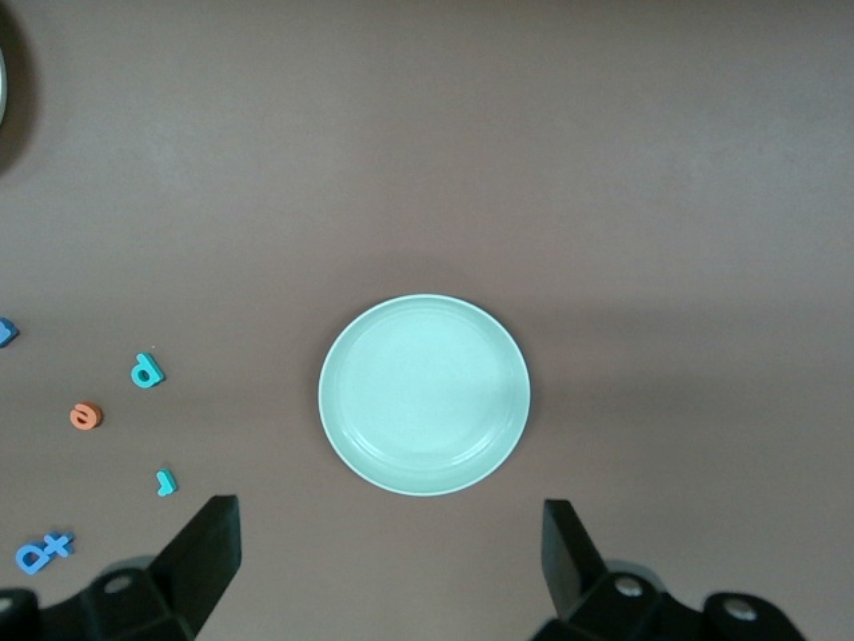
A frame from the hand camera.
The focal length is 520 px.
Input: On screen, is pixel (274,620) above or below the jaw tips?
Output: In the picture, pixel (274,620) is below the jaw tips.
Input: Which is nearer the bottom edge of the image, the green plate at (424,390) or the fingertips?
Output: The fingertips are nearer the bottom of the image than the green plate at (424,390).
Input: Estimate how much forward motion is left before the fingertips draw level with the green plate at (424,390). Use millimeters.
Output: 338 millimeters more.
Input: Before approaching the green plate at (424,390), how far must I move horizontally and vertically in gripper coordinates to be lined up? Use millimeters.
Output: It's 9 millimeters right and 46 millimeters down in the gripper's frame.
